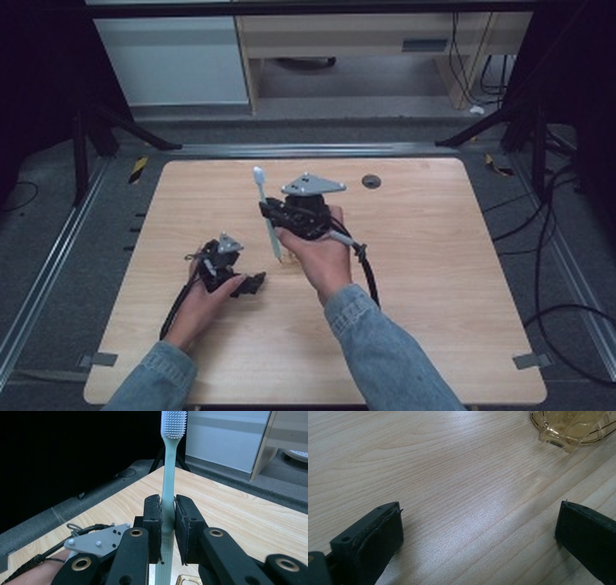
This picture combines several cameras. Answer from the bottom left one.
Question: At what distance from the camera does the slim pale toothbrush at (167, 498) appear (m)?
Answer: 0.100 metres from the camera.

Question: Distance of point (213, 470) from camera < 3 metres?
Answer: yes

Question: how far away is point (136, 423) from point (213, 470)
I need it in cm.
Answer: Around 89.9 centimetres, point to point.

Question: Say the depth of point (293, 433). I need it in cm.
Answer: It's roughly 109.6 centimetres from the lens.

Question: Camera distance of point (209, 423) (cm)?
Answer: 144.2 centimetres or so.

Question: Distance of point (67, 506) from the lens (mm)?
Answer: Roughly 1410 millimetres from the viewpoint.

